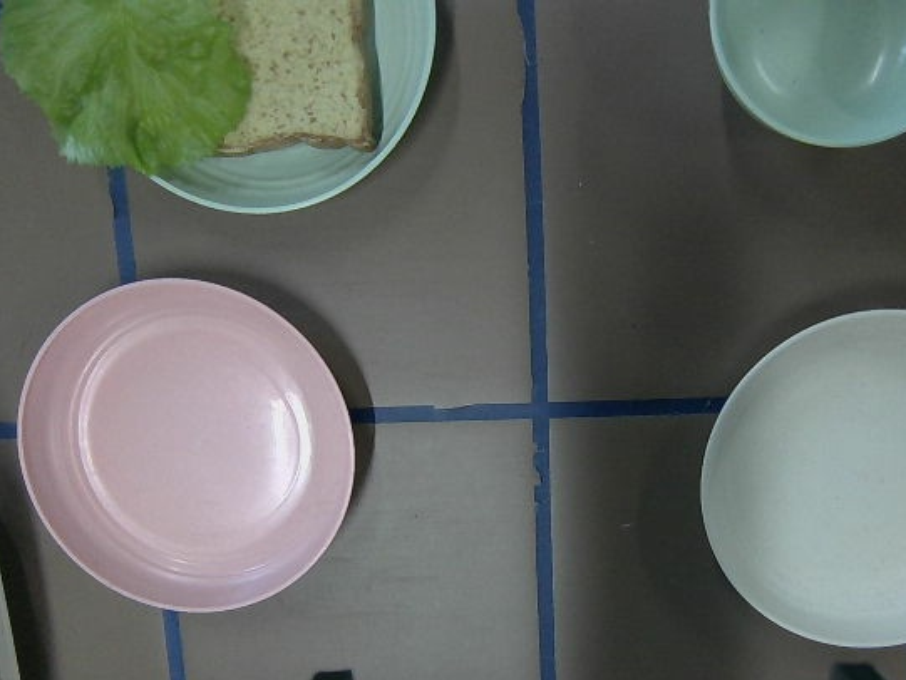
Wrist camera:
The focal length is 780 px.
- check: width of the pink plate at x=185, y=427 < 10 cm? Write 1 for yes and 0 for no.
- 0
